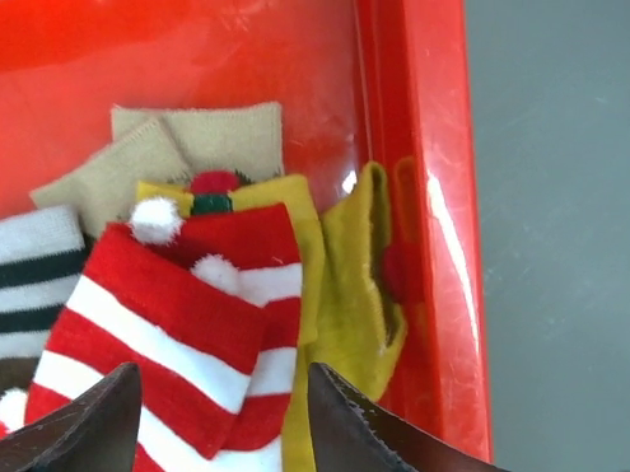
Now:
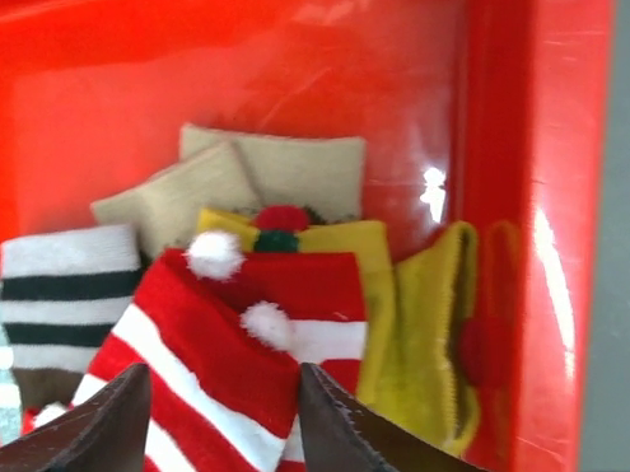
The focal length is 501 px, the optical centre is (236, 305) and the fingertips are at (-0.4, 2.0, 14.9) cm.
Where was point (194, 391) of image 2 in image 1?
[157, 346]
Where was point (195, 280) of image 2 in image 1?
[141, 246]
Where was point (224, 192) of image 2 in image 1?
[157, 165]
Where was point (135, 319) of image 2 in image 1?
[89, 290]
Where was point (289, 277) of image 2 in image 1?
[229, 232]
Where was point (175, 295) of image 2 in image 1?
[129, 258]
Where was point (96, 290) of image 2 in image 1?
[43, 272]
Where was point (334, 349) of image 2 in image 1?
[276, 291]
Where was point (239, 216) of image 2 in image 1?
[174, 186]
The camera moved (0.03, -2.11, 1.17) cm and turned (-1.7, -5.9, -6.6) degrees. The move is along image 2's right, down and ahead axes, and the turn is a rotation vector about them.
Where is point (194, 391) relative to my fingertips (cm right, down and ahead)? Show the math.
Same point in image 1: (157, 346)
Lens distortion: small
With the camera's turn undone = (157, 346) rotated by (1.7, 5.9, 6.6) degrees = (206, 324)
Parallax in y = 324 - 391 = -67 px
Pixels from centre = 324 - 305 = 19 px
Depth = (focal length × move down - pixels from centre × move ahead) / parallax = (501 × (-2.11) - 19 × 1.17) / (-67) = (-1057.11 - 22.23) / (-67) = -1079.34 / (-67) = 16.1 cm
Right of the camera = (x - centre x) × depth / focal length = (194 - 236) × 16.1 / 501 = -1.3 cm
Down from the camera = (y - centre y) × depth / focal length = (391 - 305) × 16.1 / 501 = 2.8 cm
From the fingertips = (right, down, depth) - fingertips = (-1.3, 2.8, 16.1) - (-0.4, 2.0, 14.9) = (-0.9, 0.8, 1.2) cm
Is that point where the fingertips would close? maybe
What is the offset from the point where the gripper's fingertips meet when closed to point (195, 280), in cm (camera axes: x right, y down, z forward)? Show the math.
Same point in image 1: (141, 246)
Lens distortion: small
With the camera's turn undone = (141, 246) rotated by (1.7, 5.9, 6.6) degrees = (201, 224)
Parallax in y = 224 - 280 = -56 px
Pixels from centre = 224 - 305 = -81 px
Depth = (focal length × move down - pixels from centre × move ahead) / parallax = (501 × (-2.11) - (-81) × 1.17) / (-56) = (-1057.11 - (-94.77)) / (-56) = -962.34 / (-56) = 17.2 cm
Right of the camera = (x - centre x) × depth / focal length = (195 - 236) × 17.2 / 501 = -1.4 cm
Down from the camera = (y - centre y) × depth / focal length = (280 - 305) × 17.2 / 501 = -0.9 cm
From the fingertips = (right, down, depth) - fingertips = (-1.4, -0.9, 17.2) - (-0.4, 2.0, 14.9) = (-1.0, -2.9, 2.3) cm
Is that point where the fingertips would close? no
